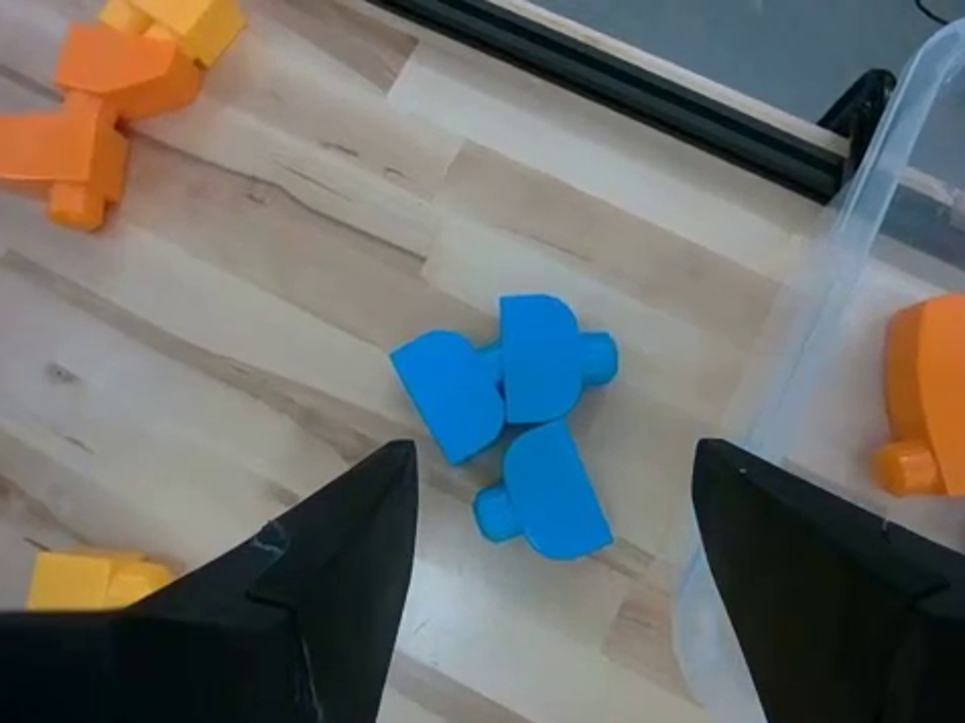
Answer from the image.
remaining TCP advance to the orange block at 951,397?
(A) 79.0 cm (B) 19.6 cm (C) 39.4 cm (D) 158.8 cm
(B)
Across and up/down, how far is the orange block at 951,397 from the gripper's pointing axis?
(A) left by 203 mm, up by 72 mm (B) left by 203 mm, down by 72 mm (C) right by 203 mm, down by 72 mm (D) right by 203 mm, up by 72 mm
(C)
